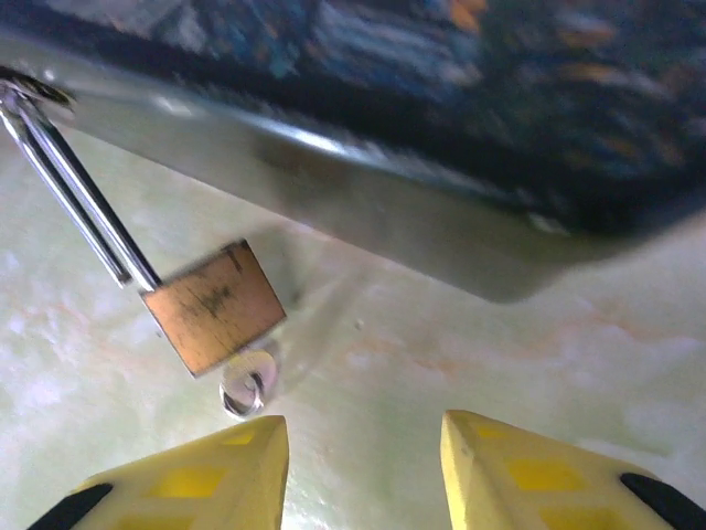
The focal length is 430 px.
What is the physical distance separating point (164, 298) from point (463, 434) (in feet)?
0.247

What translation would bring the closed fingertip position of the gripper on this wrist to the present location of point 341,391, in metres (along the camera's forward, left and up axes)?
(0.029, 0.006, 0.001)

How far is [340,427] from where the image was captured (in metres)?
0.120

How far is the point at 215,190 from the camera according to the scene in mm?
143

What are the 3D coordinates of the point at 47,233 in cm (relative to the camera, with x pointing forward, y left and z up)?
(15.7, 11.4, 1.2)

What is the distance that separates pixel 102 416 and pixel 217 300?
68 millimetres

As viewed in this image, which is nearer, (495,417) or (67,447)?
(495,417)

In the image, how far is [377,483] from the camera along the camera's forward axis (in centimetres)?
11.5

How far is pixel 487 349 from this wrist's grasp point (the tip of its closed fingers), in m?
0.042

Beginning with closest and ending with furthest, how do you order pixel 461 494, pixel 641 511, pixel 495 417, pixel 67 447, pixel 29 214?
pixel 641 511, pixel 461 494, pixel 495 417, pixel 67 447, pixel 29 214

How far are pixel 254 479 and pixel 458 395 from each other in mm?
63

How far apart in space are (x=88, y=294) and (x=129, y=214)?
0.101 ft

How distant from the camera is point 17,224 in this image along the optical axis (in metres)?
0.161

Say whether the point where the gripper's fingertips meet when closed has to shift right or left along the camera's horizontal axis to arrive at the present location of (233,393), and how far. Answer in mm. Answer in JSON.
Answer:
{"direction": "left", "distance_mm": 39}

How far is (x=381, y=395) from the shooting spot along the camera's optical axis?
0.119m

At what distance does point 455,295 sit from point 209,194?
8.7 cm

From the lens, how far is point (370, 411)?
0.389 feet

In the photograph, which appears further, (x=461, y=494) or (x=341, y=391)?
(x=341, y=391)

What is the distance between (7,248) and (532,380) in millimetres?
187

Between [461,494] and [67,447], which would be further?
[67,447]

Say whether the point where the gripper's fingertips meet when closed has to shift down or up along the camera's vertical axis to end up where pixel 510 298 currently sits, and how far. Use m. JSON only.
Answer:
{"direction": "up", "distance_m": 0.028}

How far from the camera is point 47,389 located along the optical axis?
0.145m

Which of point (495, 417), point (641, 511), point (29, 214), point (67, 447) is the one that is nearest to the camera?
point (641, 511)

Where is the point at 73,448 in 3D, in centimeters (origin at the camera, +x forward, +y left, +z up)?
(13.8, 9.2, -6.0)

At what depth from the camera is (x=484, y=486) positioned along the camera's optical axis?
63mm

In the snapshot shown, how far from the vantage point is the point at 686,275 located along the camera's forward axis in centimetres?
10.6

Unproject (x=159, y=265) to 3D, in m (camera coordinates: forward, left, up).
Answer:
(0.143, 0.066, 0.000)
